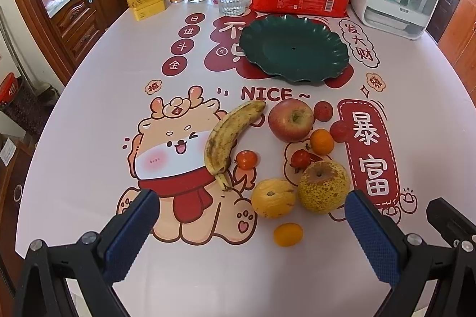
Please report the distance between the lens and the dark green scalloped plate.
0.442 m.
Jaw opening for the yellow round fruit?
0.053 m.
Calculate the distance from the brown-speckled pear near (324, 187) to the dark green scalloped plate near (293, 50).
0.309 m.
checking depth order, the yellow tin or the spotted banana nearer the camera?
The spotted banana.
Do you know how wide the red apple is?
0.062 m.
If you measured from the camera, would the yellow round fruit or the red apple be closer?
The yellow round fruit.
